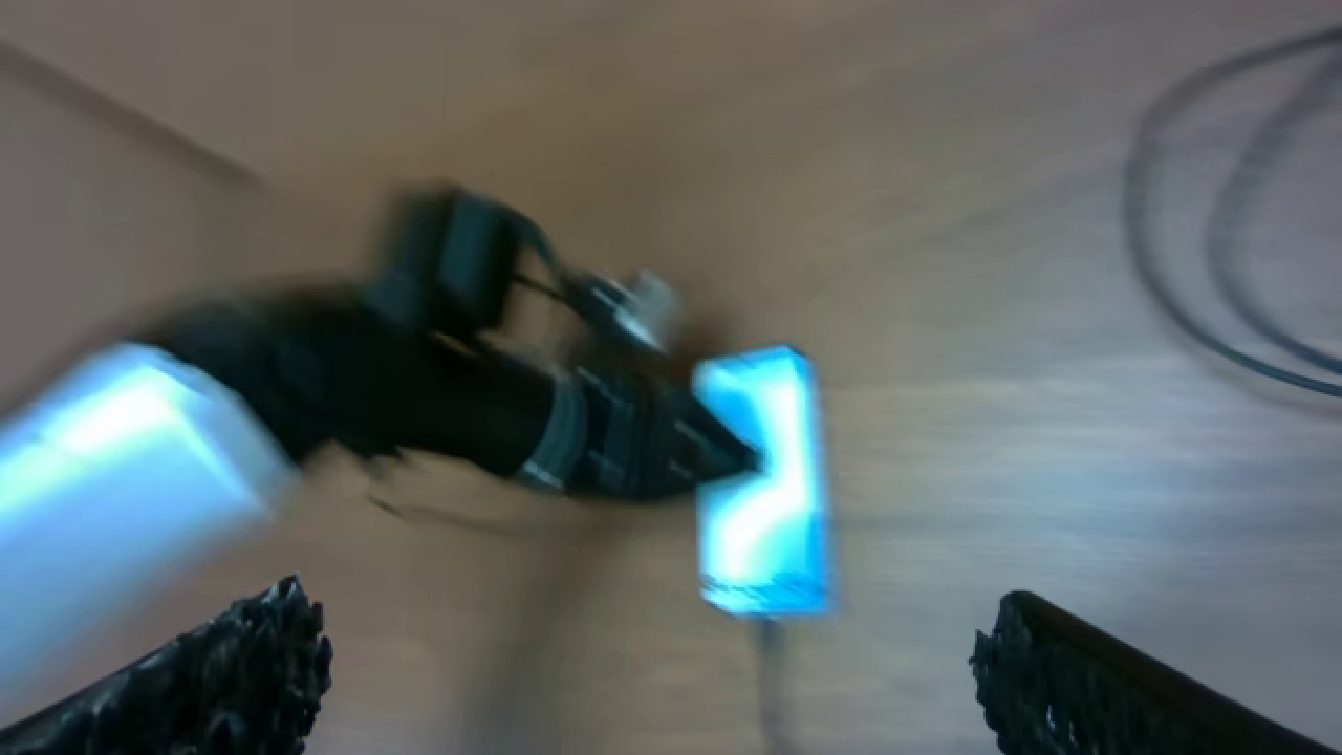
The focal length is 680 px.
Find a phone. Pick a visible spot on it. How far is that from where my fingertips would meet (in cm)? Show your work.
Where the fingertips would meet: pixel (663, 624), depth ≈ 9.5 cm
Phone: pixel (762, 506), depth ≈ 41.1 cm
Forward = object depth − fingertip depth = 41.1 − 9.5 = 31.6 cm
Right of the fingertips ≈ 5.9 cm
Down from the fingertips ≈ 4.5 cm
Straight-line distance = √(forward² + right² + down²) = √(31.6² + 5.9² + 4.5²) = 32.5 cm
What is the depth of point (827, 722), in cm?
37.0
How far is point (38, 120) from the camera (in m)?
0.732
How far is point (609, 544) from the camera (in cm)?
46.2
